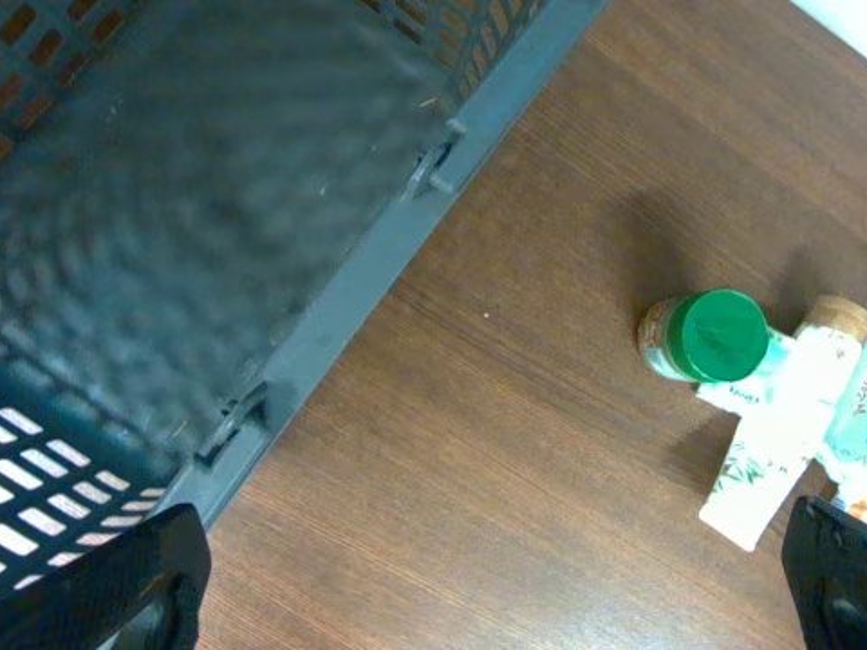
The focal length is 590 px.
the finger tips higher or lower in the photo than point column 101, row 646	higher
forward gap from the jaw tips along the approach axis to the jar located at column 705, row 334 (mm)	291
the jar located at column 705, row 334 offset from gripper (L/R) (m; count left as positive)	-0.141
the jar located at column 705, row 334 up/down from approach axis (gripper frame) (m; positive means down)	0.112
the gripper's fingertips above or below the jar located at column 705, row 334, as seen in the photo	below
